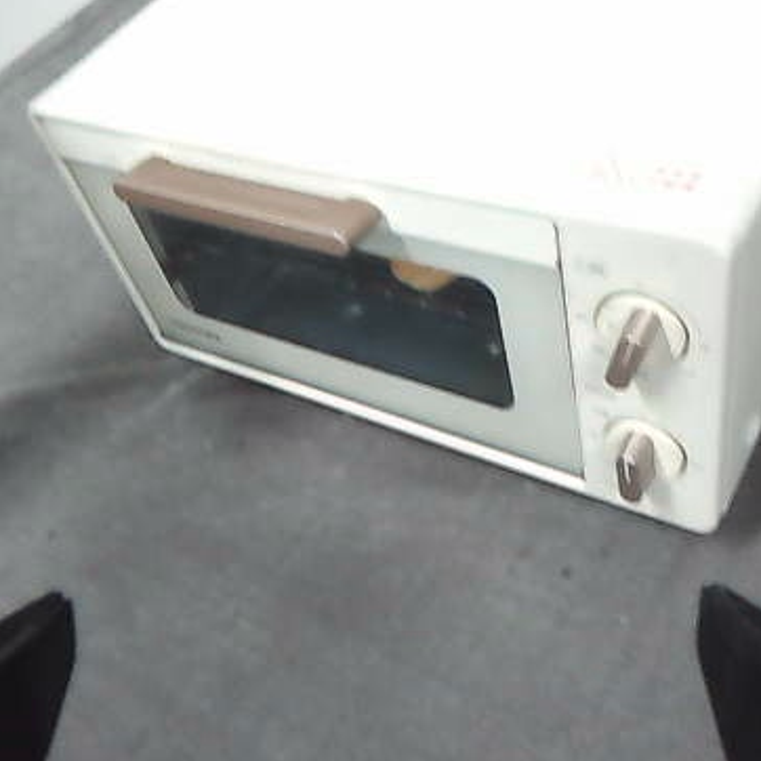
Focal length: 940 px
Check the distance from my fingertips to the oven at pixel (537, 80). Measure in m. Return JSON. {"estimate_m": 0.336}
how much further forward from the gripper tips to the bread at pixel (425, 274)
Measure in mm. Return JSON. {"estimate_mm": 312}
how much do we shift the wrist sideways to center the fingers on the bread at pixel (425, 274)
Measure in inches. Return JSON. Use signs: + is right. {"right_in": 0.7}
